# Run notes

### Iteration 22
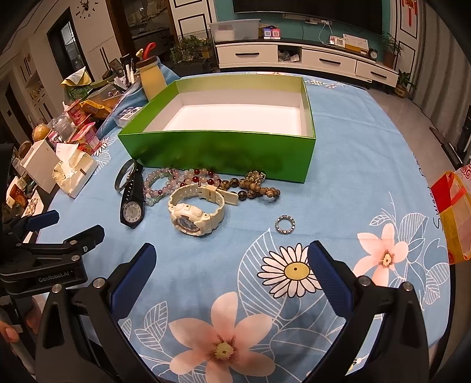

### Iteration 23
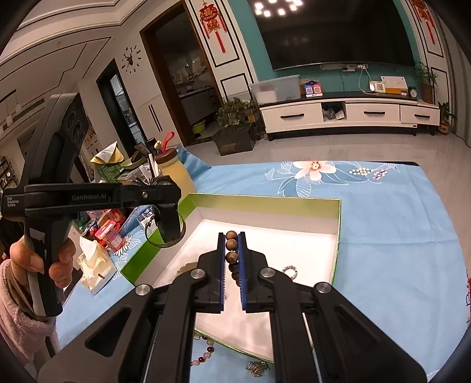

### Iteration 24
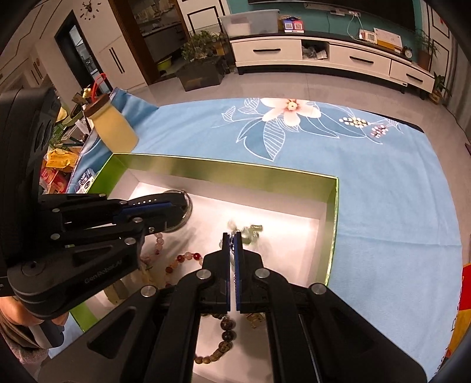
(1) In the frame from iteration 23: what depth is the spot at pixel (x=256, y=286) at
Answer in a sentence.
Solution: The scene depth at the spot at pixel (x=256, y=286) is 0.074 m.
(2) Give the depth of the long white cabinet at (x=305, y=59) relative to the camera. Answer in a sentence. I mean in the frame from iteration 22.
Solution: The long white cabinet at (x=305, y=59) has a depth from the camera of 1.318 m.
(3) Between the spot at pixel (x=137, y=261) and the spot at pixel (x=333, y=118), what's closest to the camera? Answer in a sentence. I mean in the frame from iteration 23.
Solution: From the camera's viewpoint, the closer of the spot at pixel (x=137, y=261) and the spot at pixel (x=333, y=118) is the spot at pixel (x=137, y=261).
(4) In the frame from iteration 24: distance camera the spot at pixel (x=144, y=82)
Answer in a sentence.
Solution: The distance from the camera to the spot at pixel (x=144, y=82) is 2.033 m.
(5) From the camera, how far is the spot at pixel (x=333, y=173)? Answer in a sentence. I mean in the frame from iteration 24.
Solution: Looking through the camera, the spot at pixel (x=333, y=173) is about 0.200 m away.
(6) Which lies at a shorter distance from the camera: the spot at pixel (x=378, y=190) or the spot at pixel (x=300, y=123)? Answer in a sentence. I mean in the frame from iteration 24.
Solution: Of the spot at pixel (x=378, y=190) and the spot at pixel (x=300, y=123), the lower depth value goes to the spot at pixel (x=378, y=190).
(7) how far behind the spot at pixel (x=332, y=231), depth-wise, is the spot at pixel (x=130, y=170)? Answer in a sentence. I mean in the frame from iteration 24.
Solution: Seen from the camera, the spot at pixel (x=130, y=170) lies further off than the spot at pixel (x=332, y=231) by about 0.140 m.
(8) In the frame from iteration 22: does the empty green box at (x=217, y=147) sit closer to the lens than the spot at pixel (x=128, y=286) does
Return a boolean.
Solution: False
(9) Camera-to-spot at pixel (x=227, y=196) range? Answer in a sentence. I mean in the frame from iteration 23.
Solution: Seen from the camera, the spot at pixel (x=227, y=196) lies at a depth of 0.303 m.
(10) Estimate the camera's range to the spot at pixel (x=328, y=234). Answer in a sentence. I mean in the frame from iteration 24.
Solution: As far as I can tell, the spot at pixel (x=328, y=234) is 0.112 m from the camera.
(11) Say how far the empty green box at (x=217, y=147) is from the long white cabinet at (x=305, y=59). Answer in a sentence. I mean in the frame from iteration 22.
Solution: The estimated distance from the long white cabinet at (x=305, y=59) to the empty green box at (x=217, y=147) is 1.813 m.
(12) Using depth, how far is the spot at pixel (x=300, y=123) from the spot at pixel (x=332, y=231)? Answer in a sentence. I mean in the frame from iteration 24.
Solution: The real-world distance between the spot at pixel (x=300, y=123) and the spot at pixel (x=332, y=231) is approximately 0.218 m.
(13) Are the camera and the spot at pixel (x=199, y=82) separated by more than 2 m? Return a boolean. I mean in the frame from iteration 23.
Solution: True
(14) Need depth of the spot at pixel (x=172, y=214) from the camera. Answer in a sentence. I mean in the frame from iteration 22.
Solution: The depth of the spot at pixel (x=172, y=214) is 0.180 m.
